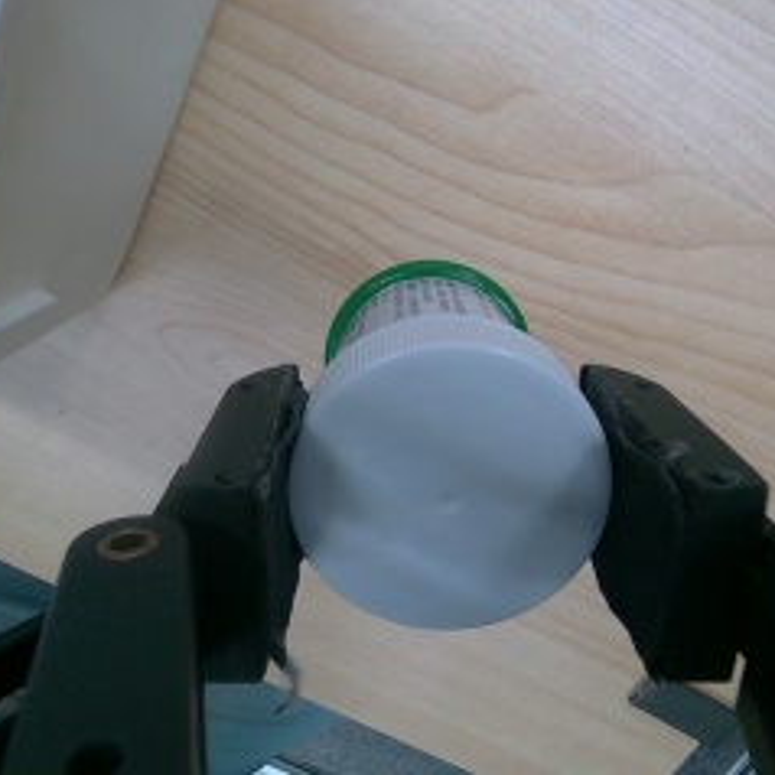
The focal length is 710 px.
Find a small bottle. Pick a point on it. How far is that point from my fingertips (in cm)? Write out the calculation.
Where the fingertips would meet: pixel (438, 424), depth ≈ 11.2 cm
Small bottle: pixel (447, 473), depth ≈ 8.5 cm
Ahead = object depth - fingertip depth = 8.5 - 11.2 = -2.7 cm
Right of the fingertips ≈ -0.1 cm
Down from the fingertips ≈ 0.4 cm
Distance = √(ahead² + right² + down²) = √((-2.7)² + (-0.1)² + 0.4²) = 2.7 cm
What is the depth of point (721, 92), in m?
0.216
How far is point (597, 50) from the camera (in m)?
0.215
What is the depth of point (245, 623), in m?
0.076
